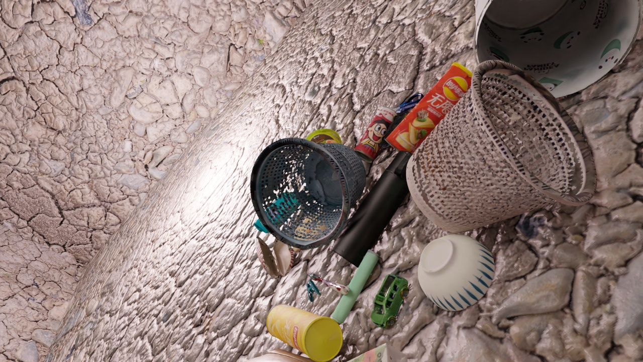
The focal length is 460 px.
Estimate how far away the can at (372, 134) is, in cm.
110.5
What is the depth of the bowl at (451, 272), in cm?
69.2
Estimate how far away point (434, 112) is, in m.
0.928
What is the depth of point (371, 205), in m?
0.869
